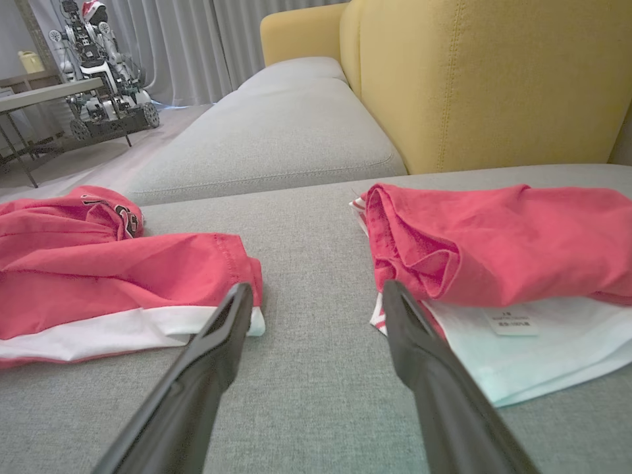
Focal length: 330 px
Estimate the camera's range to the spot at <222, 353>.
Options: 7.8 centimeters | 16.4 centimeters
7.8 centimeters
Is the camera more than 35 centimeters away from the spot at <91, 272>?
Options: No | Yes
No
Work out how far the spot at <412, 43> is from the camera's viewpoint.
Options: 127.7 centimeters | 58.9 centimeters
58.9 centimeters
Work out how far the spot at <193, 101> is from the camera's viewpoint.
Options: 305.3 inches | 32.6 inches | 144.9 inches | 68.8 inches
144.9 inches
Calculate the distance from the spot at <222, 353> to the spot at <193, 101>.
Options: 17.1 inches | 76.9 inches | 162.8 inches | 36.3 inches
162.8 inches
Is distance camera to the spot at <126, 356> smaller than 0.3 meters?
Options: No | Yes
Yes
